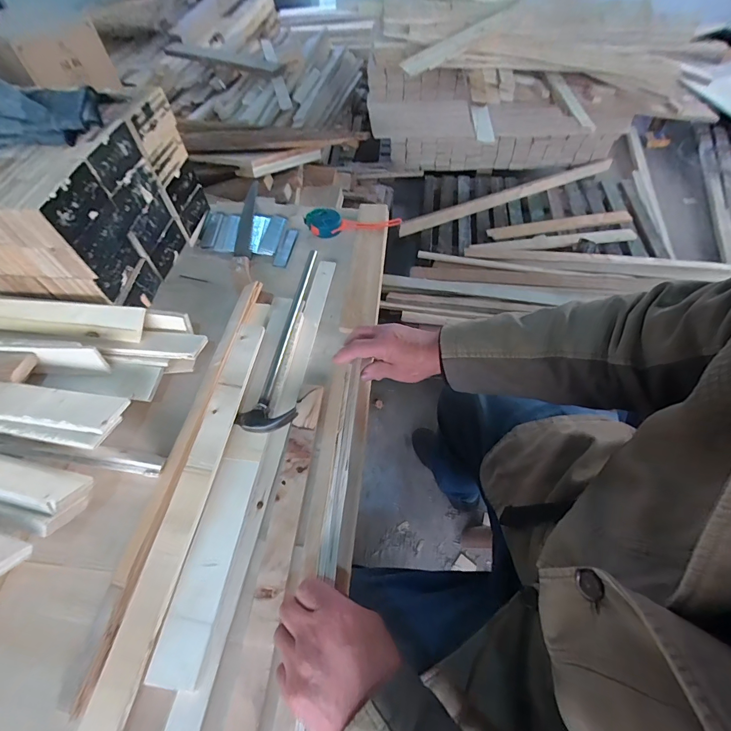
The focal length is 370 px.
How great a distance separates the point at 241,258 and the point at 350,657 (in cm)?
64.5

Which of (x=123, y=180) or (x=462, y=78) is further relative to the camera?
(x=462, y=78)

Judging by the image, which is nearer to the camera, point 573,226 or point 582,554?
point 582,554

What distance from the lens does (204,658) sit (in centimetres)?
37.5

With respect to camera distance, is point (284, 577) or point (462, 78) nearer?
point (284, 577)

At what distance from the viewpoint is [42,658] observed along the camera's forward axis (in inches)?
15.67

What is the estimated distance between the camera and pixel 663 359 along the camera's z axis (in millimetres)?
331

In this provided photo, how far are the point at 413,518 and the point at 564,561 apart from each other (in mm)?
760

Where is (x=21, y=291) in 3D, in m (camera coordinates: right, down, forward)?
(-0.557, -0.120, 0.599)

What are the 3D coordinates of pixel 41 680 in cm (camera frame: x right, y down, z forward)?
(-34.0, 33.1, 38.8)

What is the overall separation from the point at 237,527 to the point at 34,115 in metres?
0.64

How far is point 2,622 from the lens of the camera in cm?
41.8

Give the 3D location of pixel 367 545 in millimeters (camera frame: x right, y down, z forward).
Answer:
(5, 478, 980)

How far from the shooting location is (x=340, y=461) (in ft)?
1.47

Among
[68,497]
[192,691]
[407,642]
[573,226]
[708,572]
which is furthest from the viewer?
[573,226]

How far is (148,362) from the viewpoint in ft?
1.80

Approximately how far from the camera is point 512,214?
1.64 m

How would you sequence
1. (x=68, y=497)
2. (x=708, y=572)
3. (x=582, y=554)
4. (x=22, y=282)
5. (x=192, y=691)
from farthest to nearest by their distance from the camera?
(x=22, y=282) → (x=68, y=497) → (x=192, y=691) → (x=582, y=554) → (x=708, y=572)

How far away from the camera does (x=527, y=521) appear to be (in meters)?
0.45

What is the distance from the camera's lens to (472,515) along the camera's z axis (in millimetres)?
1001

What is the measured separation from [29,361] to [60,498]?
9.65 inches

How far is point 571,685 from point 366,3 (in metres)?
1.98

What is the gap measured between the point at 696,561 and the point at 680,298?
0.27 meters
